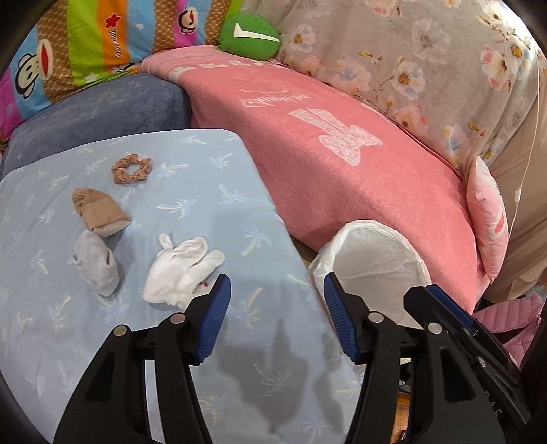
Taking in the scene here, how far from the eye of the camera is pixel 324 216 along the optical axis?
0.454 metres

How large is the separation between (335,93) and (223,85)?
525 millimetres

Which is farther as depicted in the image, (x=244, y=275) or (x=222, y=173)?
(x=222, y=173)

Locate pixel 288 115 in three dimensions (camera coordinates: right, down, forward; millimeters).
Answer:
(25, -260, 459)

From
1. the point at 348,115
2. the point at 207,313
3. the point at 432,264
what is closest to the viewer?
the point at 207,313

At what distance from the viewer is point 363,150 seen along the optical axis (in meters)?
0.479

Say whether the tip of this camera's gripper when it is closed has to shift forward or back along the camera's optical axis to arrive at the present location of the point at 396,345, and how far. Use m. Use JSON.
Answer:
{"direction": "back", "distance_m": 0.072}

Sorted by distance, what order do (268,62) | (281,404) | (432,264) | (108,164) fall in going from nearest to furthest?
(281,404), (108,164), (432,264), (268,62)

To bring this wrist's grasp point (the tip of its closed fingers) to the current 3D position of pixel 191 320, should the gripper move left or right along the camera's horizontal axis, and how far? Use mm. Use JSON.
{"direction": "left", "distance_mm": 37}

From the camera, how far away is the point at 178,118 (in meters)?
0.624

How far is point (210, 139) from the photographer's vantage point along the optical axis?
0.395 meters

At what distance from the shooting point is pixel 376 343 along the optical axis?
0.204ft

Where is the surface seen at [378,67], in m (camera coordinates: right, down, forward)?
(0.450, -0.698, 0.665)

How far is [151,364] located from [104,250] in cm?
12.8

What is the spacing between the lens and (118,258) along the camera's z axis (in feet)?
0.669

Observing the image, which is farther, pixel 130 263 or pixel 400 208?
pixel 400 208

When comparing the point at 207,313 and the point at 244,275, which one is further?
the point at 244,275

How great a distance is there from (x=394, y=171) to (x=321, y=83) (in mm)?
699

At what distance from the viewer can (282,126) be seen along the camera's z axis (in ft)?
1.407

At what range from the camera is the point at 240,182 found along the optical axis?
1.125ft

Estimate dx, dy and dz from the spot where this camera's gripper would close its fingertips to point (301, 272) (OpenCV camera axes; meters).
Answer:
(0.031, 0.030, 0.145)

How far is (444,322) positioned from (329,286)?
0.248 ft

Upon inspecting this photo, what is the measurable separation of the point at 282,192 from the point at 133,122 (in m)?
0.520

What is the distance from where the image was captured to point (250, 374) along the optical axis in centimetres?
17.8

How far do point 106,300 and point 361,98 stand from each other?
1.137 meters

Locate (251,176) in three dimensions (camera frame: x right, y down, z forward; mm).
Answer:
(-47, -83, 362)

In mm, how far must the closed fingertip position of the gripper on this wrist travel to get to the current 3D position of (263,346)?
124
